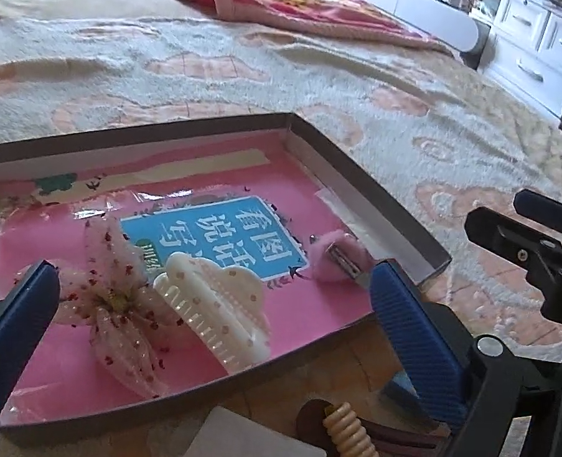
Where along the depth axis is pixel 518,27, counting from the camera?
I'd estimate 51.4 in.
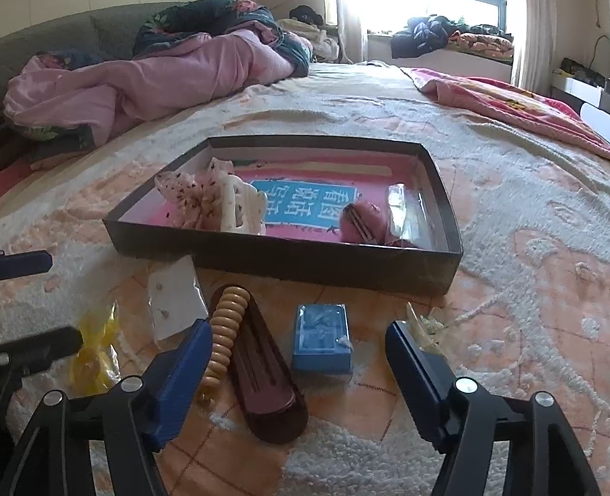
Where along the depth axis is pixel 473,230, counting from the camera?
I'd estimate 10.2 in.
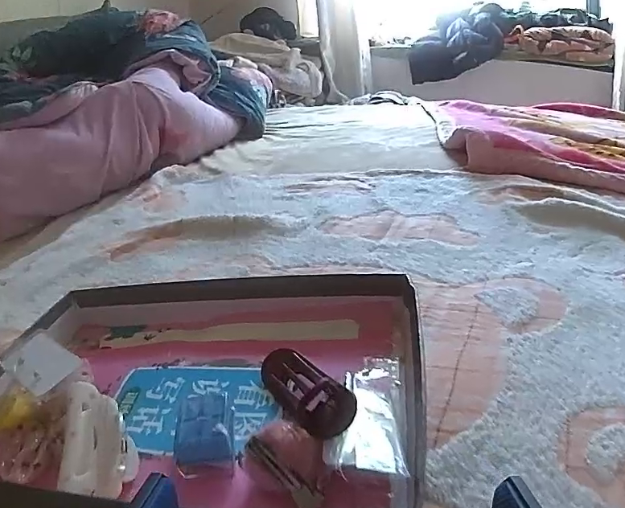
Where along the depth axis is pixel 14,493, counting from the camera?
I'd estimate 7.7 in.
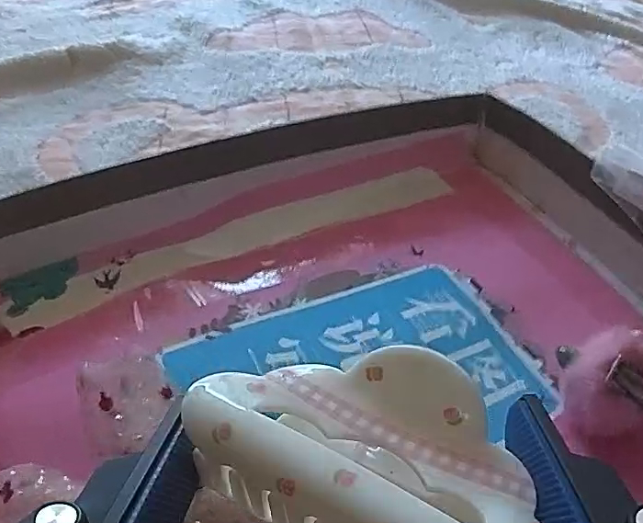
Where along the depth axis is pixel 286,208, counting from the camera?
I'd estimate 10.2 in.
